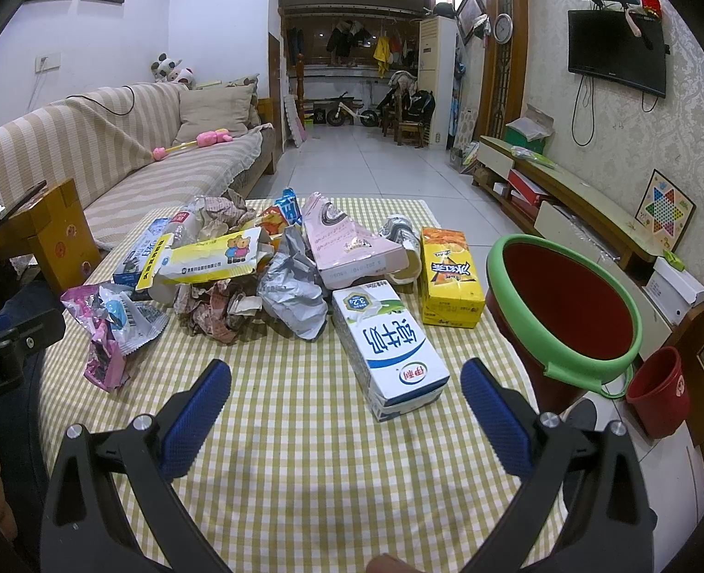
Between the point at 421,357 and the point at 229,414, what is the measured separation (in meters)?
0.14

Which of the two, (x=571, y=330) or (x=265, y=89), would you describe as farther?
(x=265, y=89)

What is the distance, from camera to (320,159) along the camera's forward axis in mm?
2199

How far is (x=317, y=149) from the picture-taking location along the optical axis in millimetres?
2519

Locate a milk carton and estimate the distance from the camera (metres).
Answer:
[390,356], 0.184 metres

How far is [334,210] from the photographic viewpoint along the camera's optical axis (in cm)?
28.2

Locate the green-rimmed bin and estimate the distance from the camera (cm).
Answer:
[565,305], 35.2 cm

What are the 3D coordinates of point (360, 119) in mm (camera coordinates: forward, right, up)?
(3766, 135, 2527)

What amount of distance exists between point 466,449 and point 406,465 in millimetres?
45

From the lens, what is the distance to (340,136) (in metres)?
3.13

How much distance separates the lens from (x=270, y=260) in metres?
0.23

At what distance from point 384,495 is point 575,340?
1.246 feet

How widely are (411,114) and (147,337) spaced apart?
3.12 meters

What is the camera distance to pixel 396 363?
0.18m

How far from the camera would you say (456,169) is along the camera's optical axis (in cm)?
220.9

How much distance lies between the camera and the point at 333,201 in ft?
1.50

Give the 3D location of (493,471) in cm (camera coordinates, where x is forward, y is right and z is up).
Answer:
(14.6, 9.8, -12.8)

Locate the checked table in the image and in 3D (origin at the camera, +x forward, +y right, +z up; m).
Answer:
(302, 476), at (0.148, -0.030, -0.120)

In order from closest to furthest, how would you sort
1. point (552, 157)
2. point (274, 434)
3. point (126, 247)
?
point (274, 434), point (126, 247), point (552, 157)

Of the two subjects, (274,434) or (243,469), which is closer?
(243,469)
